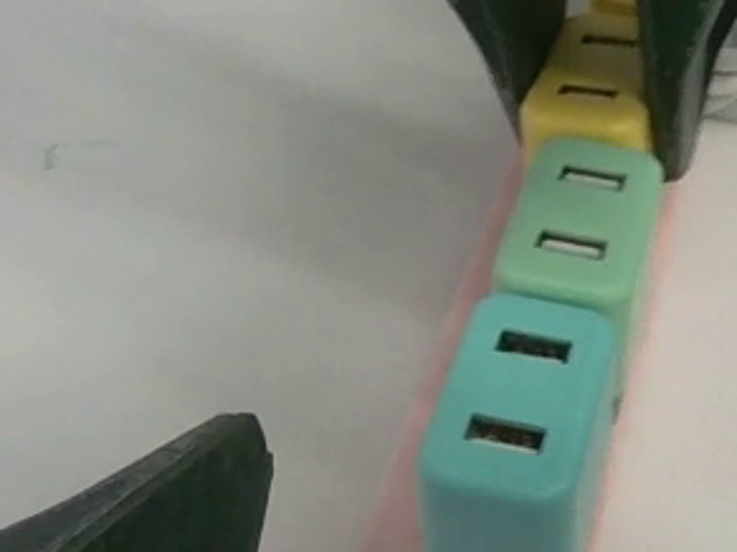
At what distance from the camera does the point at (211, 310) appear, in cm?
about 30.1 cm
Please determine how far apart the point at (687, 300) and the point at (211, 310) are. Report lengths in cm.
about 12.6 cm
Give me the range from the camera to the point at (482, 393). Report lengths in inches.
about 6.9 in
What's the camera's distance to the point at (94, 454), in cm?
about 28.1 cm
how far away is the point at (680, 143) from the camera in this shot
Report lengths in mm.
about 221 mm
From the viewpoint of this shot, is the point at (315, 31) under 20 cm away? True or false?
false
